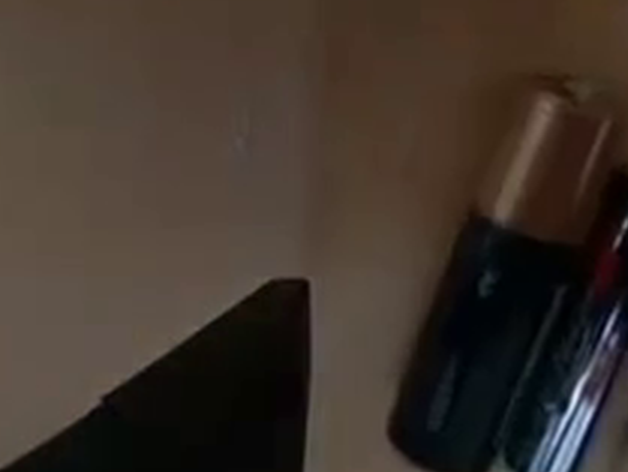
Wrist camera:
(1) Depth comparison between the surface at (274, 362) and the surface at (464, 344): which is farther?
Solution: The surface at (464, 344).
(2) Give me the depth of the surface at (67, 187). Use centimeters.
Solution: 12.5 cm.
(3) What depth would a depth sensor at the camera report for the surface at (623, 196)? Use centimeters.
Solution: 11.5 cm.
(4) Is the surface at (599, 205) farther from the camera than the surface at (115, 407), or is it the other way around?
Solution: The surface at (599, 205).
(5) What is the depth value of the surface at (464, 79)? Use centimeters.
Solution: 11.5 cm.
